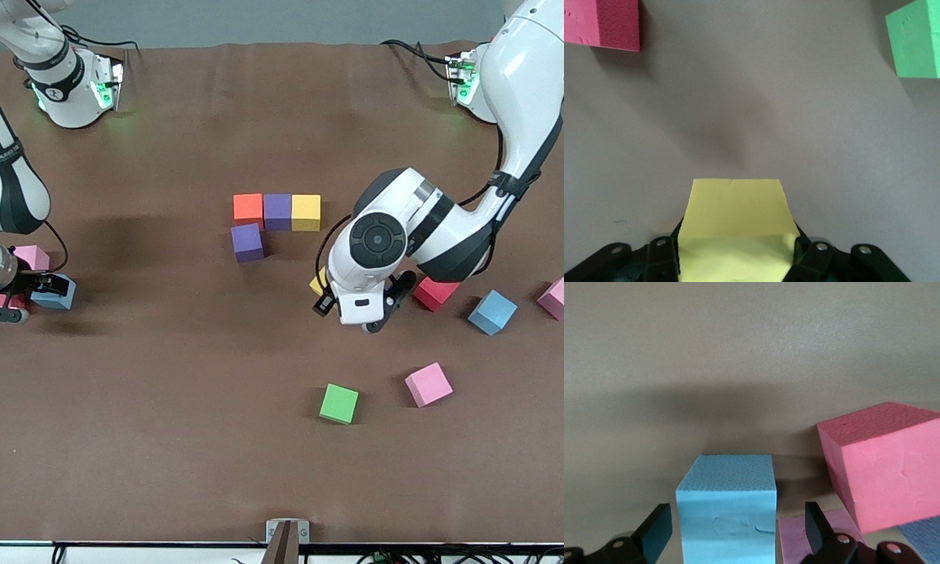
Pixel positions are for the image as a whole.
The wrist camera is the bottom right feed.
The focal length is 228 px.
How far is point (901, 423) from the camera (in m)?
0.131
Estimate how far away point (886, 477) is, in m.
0.127
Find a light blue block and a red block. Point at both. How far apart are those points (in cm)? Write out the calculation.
Light blue block: at (726, 510), depth ≈ 13.1 cm
Red block: at (881, 464), depth ≈ 12.5 cm
Gap in the image plane ≈ 9.1 cm
Depth gap = 13.1 - 12.5 = 0.6 cm
Total distance = √(gap in the image plane² + depth gap²) = √(9.1² + 0.6²) = 9.1 cm
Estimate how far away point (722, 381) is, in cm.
17.0
